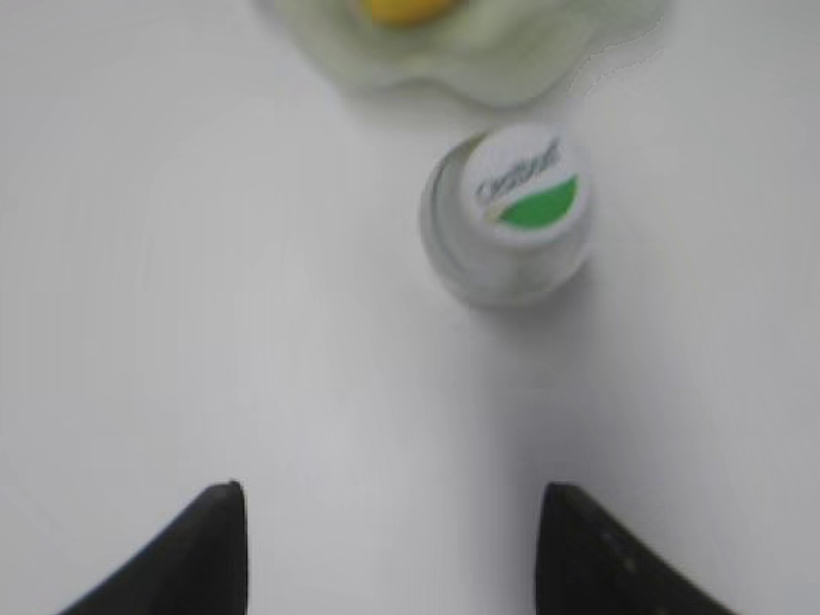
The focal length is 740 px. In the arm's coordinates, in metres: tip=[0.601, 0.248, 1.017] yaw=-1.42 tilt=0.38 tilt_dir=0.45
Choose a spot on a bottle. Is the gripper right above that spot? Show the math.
Bottle: at (504, 211)
Where the gripper would land: (435, 401)
Error right in the image ≈ 0.022 m
Error up in the image ≈ 0.062 m
Image right, in the arm's axes = (cos(yaw), sin(yaw)) = (cos(-1.42), sin(-1.42)) = (0.150, -0.989)
Image up, in the arm's axes = (-sin(yaw), cos(yaw)) = (0.989, 0.150)
Move = error right · image right + error up · image up = 0.022 · (0.150, -0.989) + 0.062 · (0.989, 0.150) = (0.065, -0.012) m
Goal = tip + move = (0.601, 0.248) + (0.065, -0.012) = (0.666, 0.236) m
Length of the move = √(0.065² + (-0.012)²) = 0.066 m
Lined up (within 0.02 m)? 0.066 ≥ 0.02, so no
